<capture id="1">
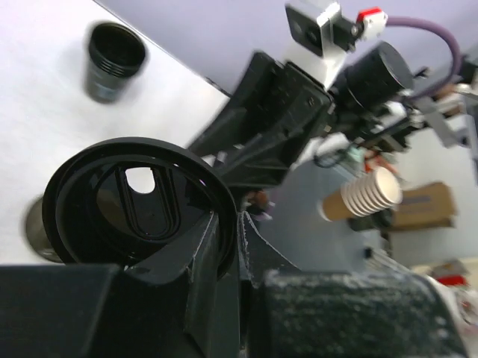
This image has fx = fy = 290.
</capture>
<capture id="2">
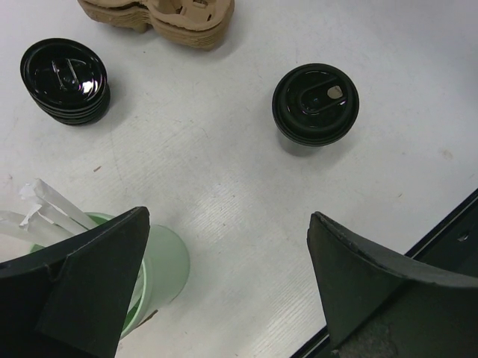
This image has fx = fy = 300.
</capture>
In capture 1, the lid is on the left.
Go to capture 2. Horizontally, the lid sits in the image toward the right.
